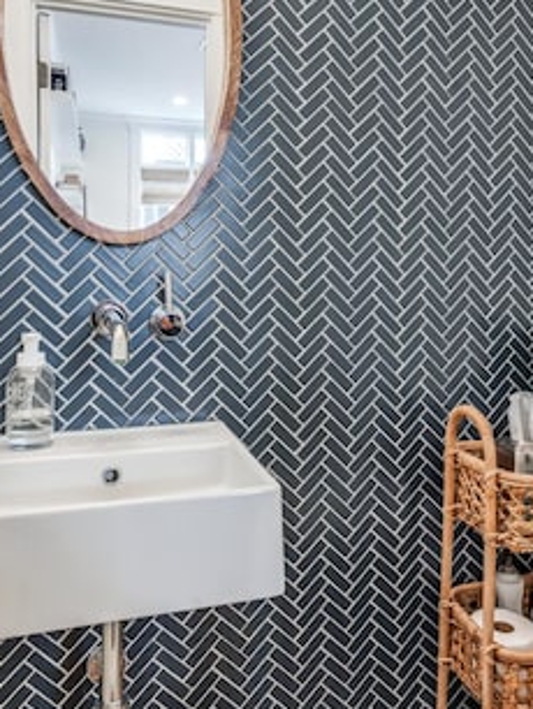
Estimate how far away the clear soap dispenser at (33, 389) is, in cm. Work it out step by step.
Edge pixels: (33, 332), (28, 447)
Actual size: about 21.7 cm
Size in pixels = sqrt((33 - 28)^2 + (447 - 332)^2) = 115 px
Focal length: about 680 px
Depth = focal length * actual size / size in pixels = 680 * 21.7 / 115 = 128.3 cm
